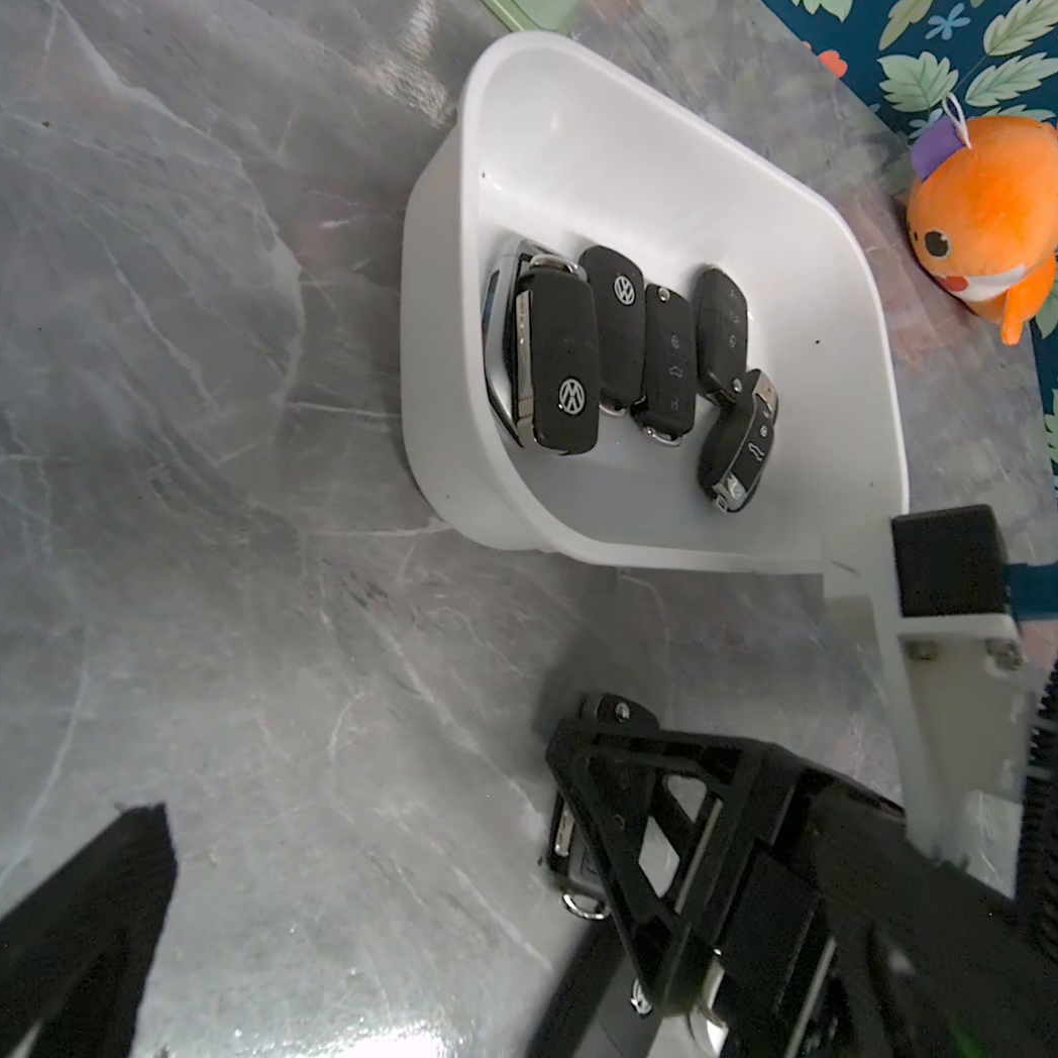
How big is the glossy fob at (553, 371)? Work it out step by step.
Actual size: about 7.2 cm
Edge pixels: (547, 253), (558, 452)
Apparent size = sqrt((558 - 547)^2 + (452 - 253)^2) = 199 px
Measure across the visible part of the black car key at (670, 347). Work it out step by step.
Actual size: about 6.5 cm
Edge pixels: (660, 440), (676, 293)
Apparent size = sqrt((676 - 660)^2 + (440 - 293)^2) = 148 px
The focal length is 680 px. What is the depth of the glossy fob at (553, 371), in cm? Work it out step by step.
Depth = focal length * actual size / apparent size = 680 * 7.2 / 199 = 24.6 cm
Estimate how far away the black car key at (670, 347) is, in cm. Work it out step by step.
Depth = focal length * actual size / apparent size = 680 * 6.5 / 148 = 29.9 cm
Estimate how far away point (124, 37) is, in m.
0.206
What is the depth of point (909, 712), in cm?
16.8
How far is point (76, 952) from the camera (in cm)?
7.3
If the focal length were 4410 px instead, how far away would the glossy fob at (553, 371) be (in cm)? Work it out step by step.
Depth = focal length * actual size / apparent size = 4410 * 7.2 / 199 = 159.6 cm
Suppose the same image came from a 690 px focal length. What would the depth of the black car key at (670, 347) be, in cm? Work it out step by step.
Depth = focal length * actual size / apparent size = 690 * 6.5 / 148 = 30.3 cm
